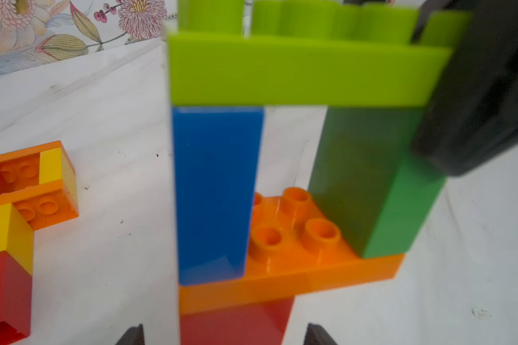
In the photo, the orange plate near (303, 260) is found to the right of the gripper.
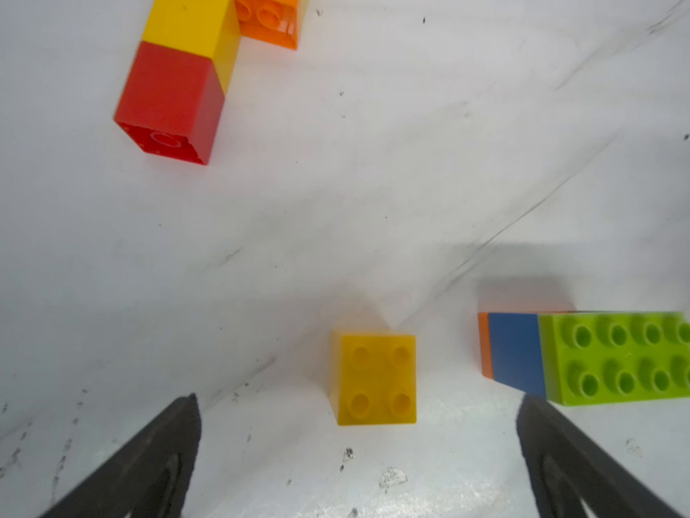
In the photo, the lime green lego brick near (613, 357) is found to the right of the gripper.
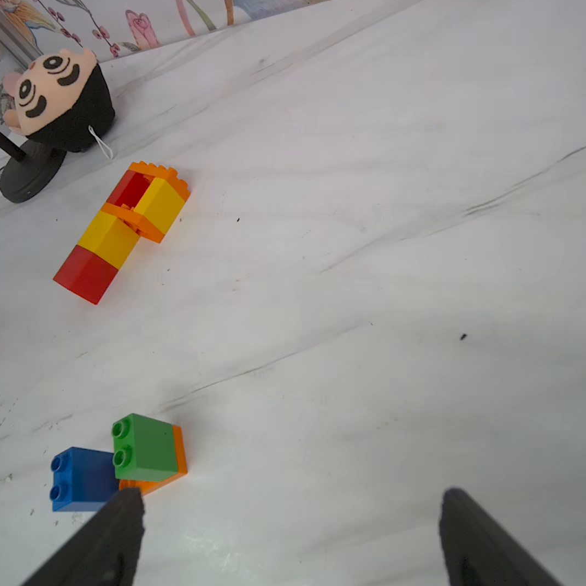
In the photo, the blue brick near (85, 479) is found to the left of the gripper.
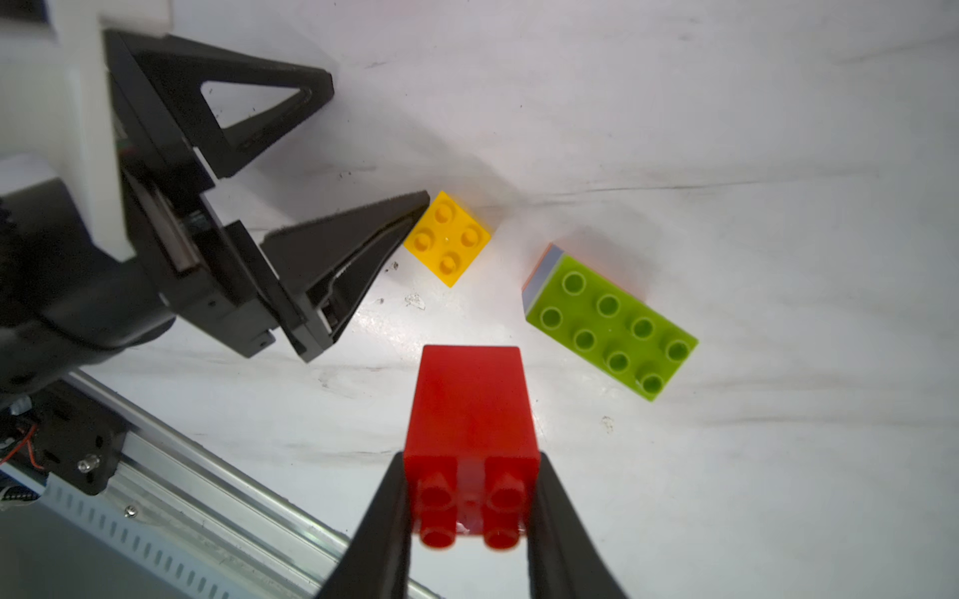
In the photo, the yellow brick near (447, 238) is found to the left of the gripper.
